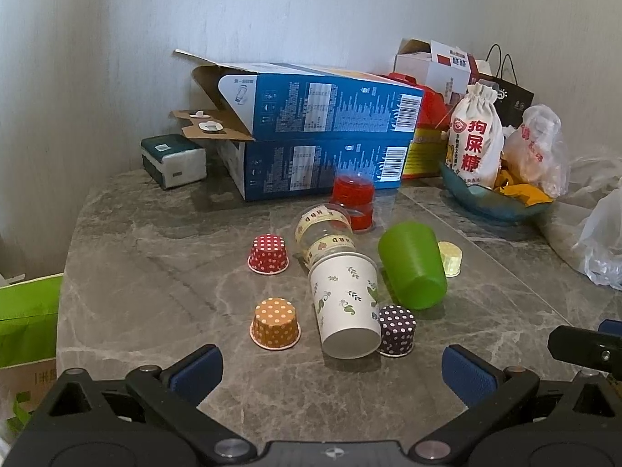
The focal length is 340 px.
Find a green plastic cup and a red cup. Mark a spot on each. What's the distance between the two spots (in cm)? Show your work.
Green plastic cup: at (414, 266), depth ≈ 35.1 cm
Red cup: at (353, 200), depth ≈ 46.7 cm
Difference in the image plane ≈ 10.8 cm
Depth difference = 46.7 - 35.1 = 11.6 cm
Straight-line distance = √(difference in the image plane² + depth difference²) = √(10.8² + 11.6²) = 15.8 cm
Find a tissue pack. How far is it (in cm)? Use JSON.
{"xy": [173, 161], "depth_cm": 51.7}
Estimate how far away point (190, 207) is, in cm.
49.8
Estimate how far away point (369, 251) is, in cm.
46.1
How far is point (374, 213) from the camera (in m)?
0.55
